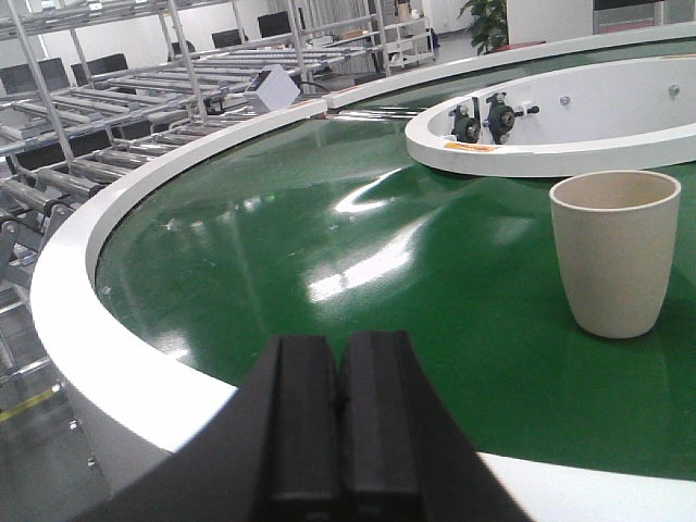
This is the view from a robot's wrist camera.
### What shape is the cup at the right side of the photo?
It is round and tapers toward its base.

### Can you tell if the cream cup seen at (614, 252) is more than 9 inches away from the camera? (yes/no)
yes

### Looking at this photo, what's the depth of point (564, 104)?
44.9 inches

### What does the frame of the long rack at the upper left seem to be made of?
It seems to be made of metal.

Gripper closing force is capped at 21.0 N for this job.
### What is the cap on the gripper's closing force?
21.0 N

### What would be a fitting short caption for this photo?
Gripper facing a cup on a green surface

